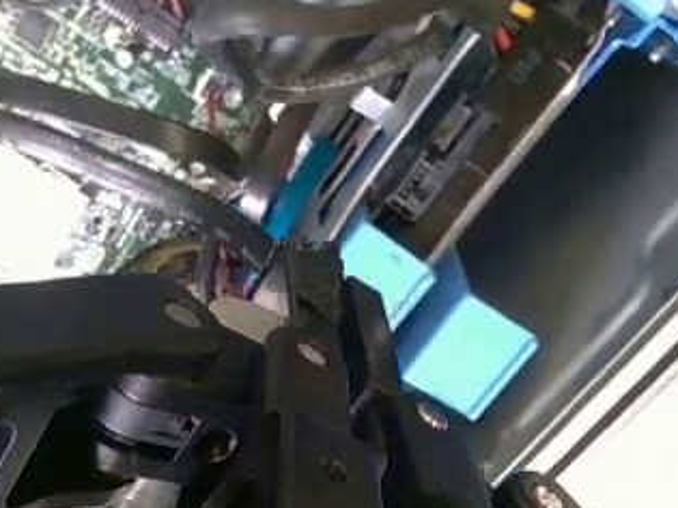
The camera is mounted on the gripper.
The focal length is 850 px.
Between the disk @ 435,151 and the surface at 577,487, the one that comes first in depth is the disk @ 435,151.
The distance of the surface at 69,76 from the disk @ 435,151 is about 176 mm.
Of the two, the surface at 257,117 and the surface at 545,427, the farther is the surface at 257,117.
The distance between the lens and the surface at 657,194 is 230 mm.
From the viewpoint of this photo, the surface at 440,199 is 194 mm away.
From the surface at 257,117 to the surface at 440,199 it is 137 mm.
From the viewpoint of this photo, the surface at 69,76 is 312 mm away.
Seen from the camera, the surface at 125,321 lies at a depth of 102 mm.
